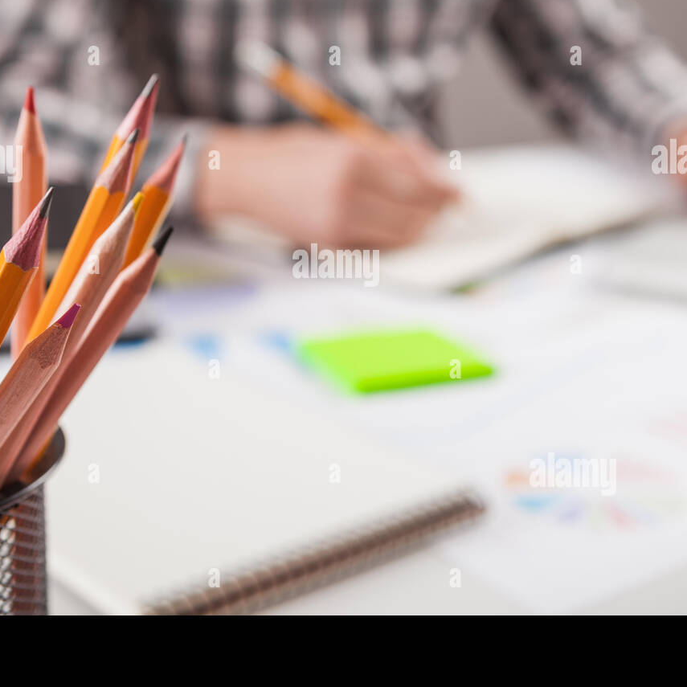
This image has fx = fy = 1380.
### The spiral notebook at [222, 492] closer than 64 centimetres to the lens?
Yes.

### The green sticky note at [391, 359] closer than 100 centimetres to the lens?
Yes.

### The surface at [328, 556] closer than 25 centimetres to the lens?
No.

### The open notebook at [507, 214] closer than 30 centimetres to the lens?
No.

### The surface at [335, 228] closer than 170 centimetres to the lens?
Yes.

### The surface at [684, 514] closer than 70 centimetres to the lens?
Yes.

